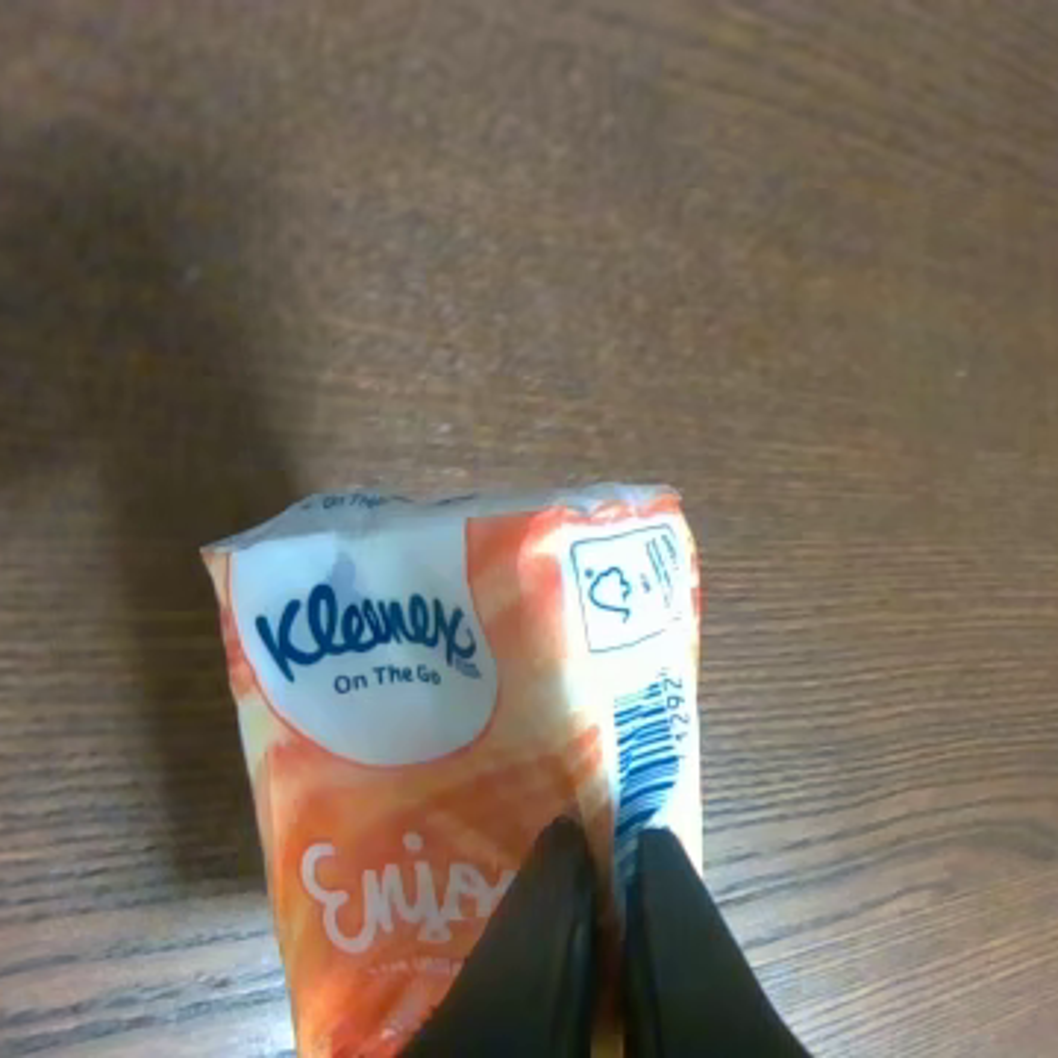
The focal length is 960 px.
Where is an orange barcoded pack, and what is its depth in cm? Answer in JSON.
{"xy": [459, 633], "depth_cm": 9.0}
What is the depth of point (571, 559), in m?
0.09
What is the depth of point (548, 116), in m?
0.16
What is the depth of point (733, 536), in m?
0.19
